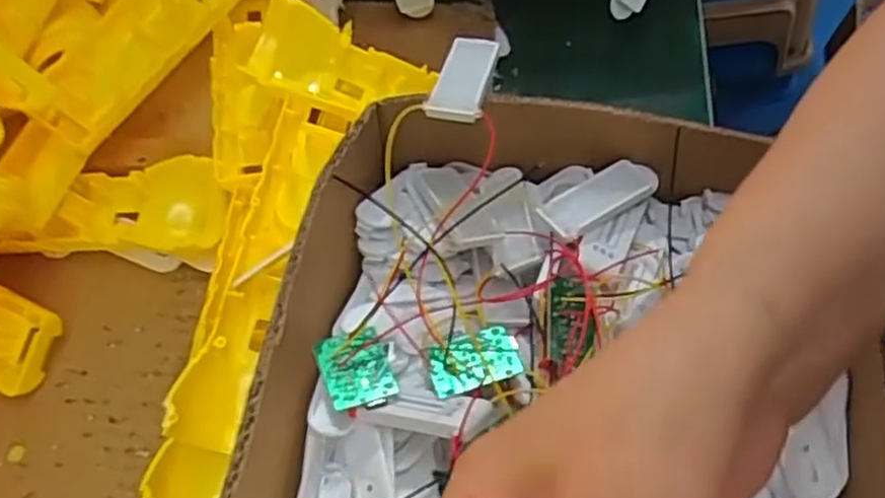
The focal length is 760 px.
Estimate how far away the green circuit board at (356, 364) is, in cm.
30.3
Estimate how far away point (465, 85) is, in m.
0.321
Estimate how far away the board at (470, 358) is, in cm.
30.4
